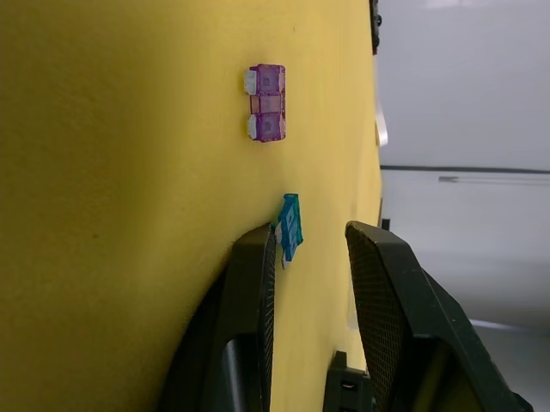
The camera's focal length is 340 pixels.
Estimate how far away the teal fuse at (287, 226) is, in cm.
12.0
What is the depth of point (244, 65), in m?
0.085
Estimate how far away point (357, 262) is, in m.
0.095
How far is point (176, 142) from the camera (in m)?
0.062
